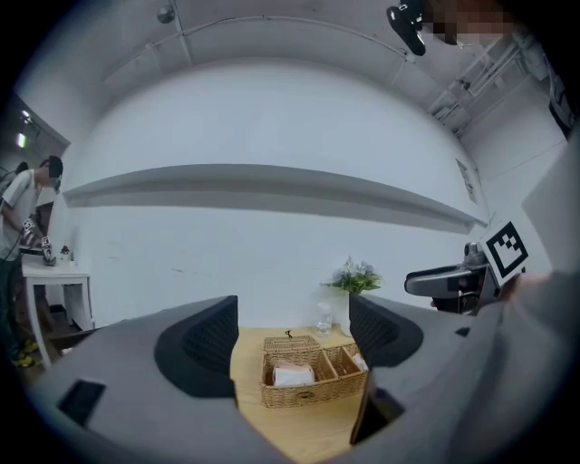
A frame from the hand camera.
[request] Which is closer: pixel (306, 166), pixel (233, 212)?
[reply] Pixel (306, 166).
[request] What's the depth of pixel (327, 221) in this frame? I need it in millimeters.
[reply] 714mm.
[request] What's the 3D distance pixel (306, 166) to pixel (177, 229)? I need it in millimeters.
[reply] 741mm.
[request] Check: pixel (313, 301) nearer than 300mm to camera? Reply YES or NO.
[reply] NO.
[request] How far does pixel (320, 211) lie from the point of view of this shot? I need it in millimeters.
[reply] 720mm.
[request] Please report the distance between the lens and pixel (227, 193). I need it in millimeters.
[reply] 679mm.
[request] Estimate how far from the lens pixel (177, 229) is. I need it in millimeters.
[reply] 609mm.
